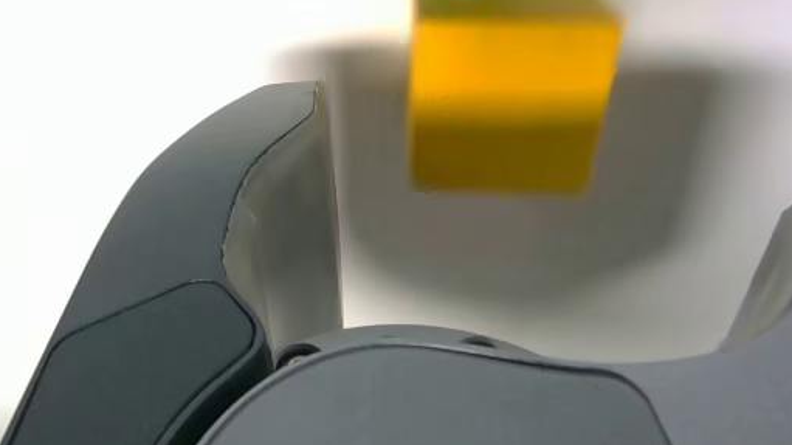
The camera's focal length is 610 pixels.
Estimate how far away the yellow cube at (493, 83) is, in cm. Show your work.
Physical size ~ 4.0 cm
Opposite edges: (409, 83), (612, 83)
Size in the image = 612 - 409 = 203 px
Distance from the camera = focal length * physical size / size in the image = 610 * 4.0 / 203 = 12.0 cm
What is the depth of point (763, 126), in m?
0.164
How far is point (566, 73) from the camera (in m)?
0.120
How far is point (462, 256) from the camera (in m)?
0.198
